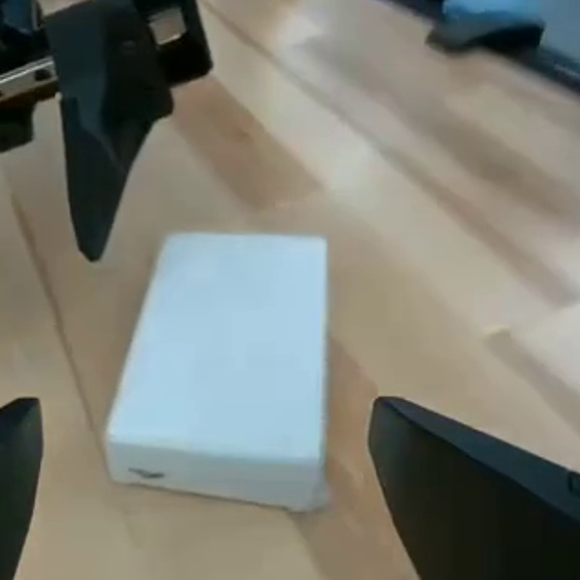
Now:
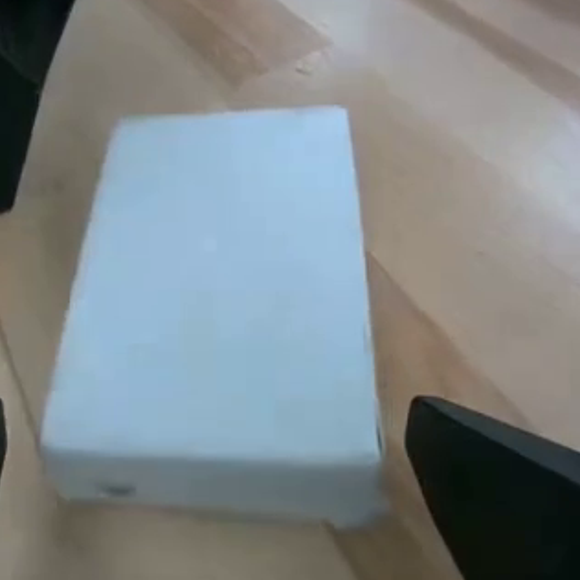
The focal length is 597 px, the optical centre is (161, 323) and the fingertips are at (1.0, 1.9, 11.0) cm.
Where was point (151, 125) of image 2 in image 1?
[192, 237]
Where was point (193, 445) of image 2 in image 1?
[205, 444]
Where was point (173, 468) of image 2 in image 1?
[191, 460]
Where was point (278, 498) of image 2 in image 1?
[256, 486]
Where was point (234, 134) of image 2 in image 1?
[247, 247]
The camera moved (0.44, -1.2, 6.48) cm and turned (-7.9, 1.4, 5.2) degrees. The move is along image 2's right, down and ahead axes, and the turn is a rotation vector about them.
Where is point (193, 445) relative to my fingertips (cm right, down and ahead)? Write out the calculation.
Match in image 1: (205, 444)
Lens distortion: small
Corrected for the turn = (205, 444) rotated by (7.9, -1.4, -5.2) degrees = (197, 356)
Disparity in y = 356 - 445 = -89 px
Pixels from centre = 356 - 323 = 33 px
Depth = (focal length · move down - pixels from centre · move ahead) / disparity = (597 · (-1.2) - 33 · 6.48) / (-89) = (-716.4 - 213.84) / (-89) = -930.24 / (-89) = 10.5 cm
Right of the camera = (x - centre x) · depth / focal length = (193 - 161) · 10.5 / 597 = 0.6 cm
Down from the camera = (y - centre y) · depth / focal length = (445 - 323) · 10.5 / 597 = 2.1 cm
Offset = (right, down, depth) - fingertips = (0.6, 2.1, 10.5) - (1.0, 1.9, 11.0) = (-0.4, 0.2, -0.5) cm
Would closing now pinch that exact spot? yes
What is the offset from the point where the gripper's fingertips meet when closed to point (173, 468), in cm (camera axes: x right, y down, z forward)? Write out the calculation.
Match in image 1: (191, 460)
Lens distortion: small
Corrected for the turn = (191, 460) rotated by (7.9, -1.4, -5.2) degrees = (184, 373)
Disparity in y = 373 - 468 = -95 px
Pixels from centre = 373 - 323 = 50 px
Depth = (focal length · move down - pixels from centre · move ahead) / disparity = (597 · (-1.2) - 50 · 6.48) / (-95) = (-716.4 - 324) / (-95) = -1040.4 / (-95) = 11.0 cm
Right of the camera = (x - centre x) · depth / focal length = (173 - 161) · 11.0 / 597 = 0.2 cm
Down from the camera = (y - centre y) · depth / focal length = (468 - 323) · 11.0 / 597 = 2.7 cm
Offset = (right, down, depth) - fingertips = (0.2, 2.7, 11.0) - (1.0, 1.9, 11.0) = (-0.8, 0.8, 0.0) cm
Would closing now pinch that exact spot? yes
